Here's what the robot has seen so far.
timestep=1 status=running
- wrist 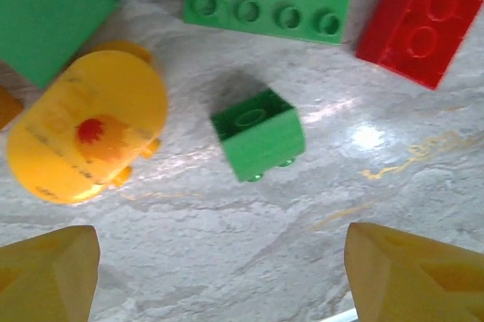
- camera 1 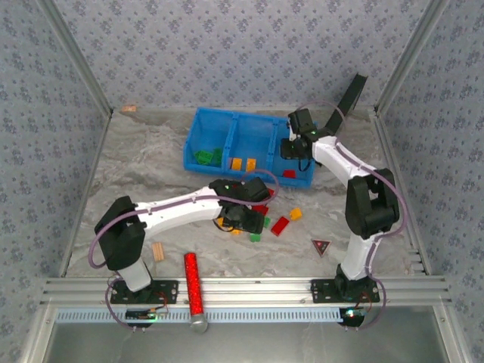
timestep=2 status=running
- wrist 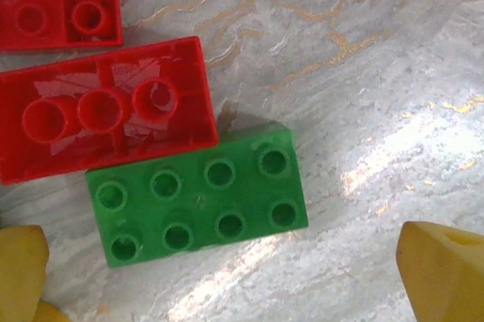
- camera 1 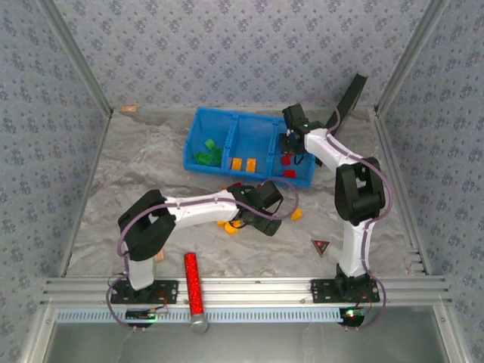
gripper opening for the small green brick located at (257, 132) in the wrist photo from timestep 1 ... 3 centimeters
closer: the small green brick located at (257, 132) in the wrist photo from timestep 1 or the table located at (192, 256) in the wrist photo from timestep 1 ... The small green brick
